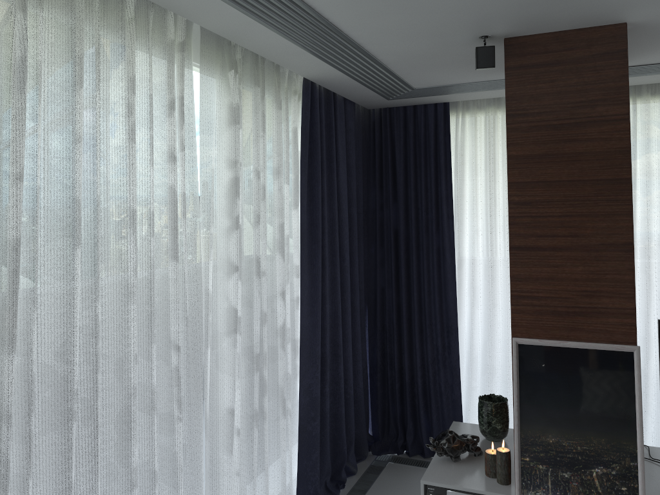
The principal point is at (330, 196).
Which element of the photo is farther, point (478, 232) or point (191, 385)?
point (478, 232)

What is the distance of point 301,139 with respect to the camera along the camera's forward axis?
329 centimetres

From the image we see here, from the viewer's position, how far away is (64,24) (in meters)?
1.77

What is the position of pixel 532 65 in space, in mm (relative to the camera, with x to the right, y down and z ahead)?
(898, -584, 2531)

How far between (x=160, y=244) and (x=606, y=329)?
1863mm

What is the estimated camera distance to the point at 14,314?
1529 millimetres

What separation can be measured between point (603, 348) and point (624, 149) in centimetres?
84

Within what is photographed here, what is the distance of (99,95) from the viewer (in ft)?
6.20

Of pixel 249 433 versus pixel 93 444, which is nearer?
pixel 93 444

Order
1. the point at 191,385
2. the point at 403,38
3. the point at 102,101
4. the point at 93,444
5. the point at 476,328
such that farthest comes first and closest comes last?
the point at 476,328, the point at 403,38, the point at 191,385, the point at 102,101, the point at 93,444

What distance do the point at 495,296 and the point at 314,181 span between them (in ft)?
5.25

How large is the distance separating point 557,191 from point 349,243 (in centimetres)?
176

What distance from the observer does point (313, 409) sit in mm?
3323

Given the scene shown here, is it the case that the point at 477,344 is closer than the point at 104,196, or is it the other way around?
the point at 104,196

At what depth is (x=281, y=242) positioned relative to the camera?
2.99 metres

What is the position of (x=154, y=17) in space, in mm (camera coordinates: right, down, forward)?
(-676, -689, 2193)

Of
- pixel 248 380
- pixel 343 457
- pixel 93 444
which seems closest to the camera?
pixel 93 444

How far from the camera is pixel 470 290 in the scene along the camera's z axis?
4.09 meters

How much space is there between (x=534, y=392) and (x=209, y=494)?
4.84 ft

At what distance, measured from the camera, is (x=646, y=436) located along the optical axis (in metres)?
3.64

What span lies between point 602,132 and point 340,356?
2.10m

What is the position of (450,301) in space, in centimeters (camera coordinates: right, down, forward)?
(85, 75, 405)

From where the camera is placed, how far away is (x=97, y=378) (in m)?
1.85
